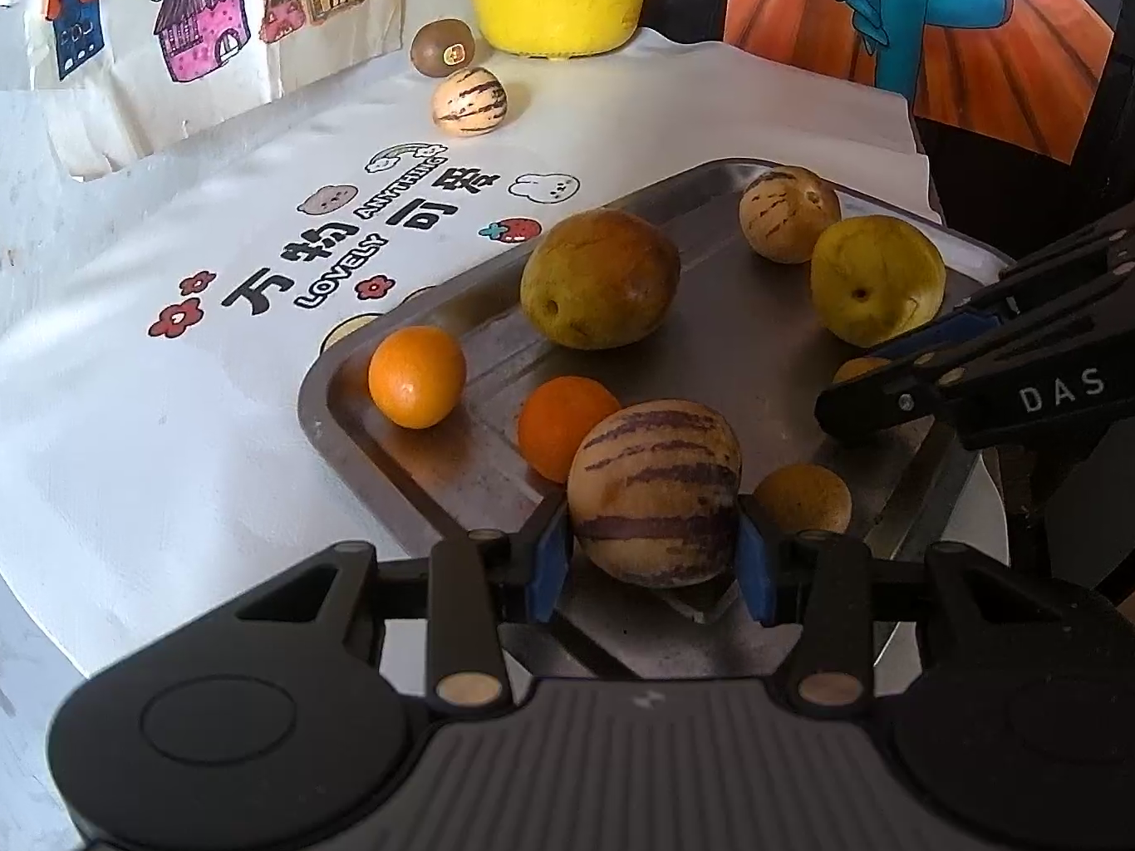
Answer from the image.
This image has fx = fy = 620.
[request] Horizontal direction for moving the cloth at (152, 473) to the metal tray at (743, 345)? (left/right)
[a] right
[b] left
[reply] a
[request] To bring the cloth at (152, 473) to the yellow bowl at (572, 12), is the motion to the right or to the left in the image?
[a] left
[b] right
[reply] b
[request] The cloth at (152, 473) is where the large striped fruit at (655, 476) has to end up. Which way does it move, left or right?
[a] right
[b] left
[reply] b
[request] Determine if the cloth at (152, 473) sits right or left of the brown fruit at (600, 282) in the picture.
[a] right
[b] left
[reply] b
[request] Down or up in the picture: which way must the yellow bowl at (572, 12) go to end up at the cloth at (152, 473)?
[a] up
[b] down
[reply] b
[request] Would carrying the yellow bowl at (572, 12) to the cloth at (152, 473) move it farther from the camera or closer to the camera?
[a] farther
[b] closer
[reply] b
